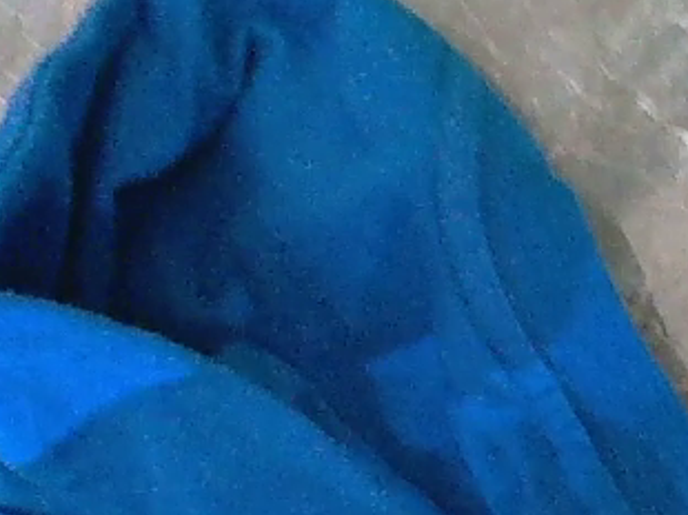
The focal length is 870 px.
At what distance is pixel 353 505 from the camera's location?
146 millimetres

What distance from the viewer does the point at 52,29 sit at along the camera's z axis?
0.228 meters

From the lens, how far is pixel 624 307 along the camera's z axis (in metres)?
0.139

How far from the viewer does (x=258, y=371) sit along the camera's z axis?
168 mm

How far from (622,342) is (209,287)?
0.085 m

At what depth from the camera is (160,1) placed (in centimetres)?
18.0

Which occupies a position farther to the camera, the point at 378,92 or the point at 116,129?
the point at 116,129

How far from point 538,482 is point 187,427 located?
0.065 m

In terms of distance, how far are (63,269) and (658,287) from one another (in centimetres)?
11.8

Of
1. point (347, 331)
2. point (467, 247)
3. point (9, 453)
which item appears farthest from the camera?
point (9, 453)

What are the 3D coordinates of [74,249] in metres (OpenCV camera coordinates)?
(-0.054, -0.001, 0.187)

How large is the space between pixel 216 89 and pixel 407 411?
75 mm

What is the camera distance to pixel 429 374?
15.3 cm

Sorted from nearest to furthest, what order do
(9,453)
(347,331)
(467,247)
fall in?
(467,247), (347,331), (9,453)

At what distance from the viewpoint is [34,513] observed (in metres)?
0.188

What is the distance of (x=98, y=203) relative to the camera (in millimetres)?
186

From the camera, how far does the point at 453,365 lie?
148 millimetres

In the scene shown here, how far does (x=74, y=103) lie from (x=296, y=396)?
0.071m

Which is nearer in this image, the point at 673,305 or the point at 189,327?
the point at 673,305

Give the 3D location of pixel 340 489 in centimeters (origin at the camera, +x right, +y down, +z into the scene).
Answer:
(-0.1, 4.0, 14.8)

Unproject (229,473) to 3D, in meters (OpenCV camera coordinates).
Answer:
(-0.020, 0.039, 0.158)

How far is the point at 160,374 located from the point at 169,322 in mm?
24

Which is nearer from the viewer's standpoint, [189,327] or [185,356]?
[185,356]
